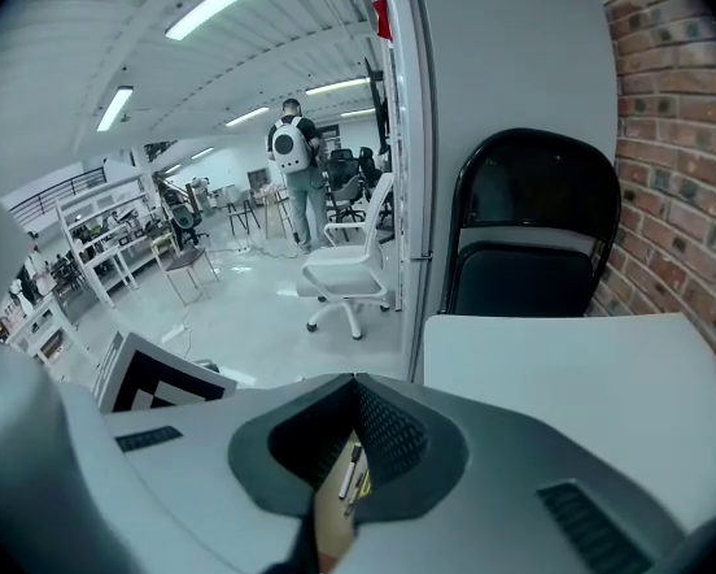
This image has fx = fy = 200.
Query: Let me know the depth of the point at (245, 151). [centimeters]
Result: 320.2
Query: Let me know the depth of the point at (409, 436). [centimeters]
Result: 6.5
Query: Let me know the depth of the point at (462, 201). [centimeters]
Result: 32.8
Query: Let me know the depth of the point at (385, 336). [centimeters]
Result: 110.5
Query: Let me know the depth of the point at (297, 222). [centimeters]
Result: 199.8
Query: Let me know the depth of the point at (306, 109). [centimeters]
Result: 297.8
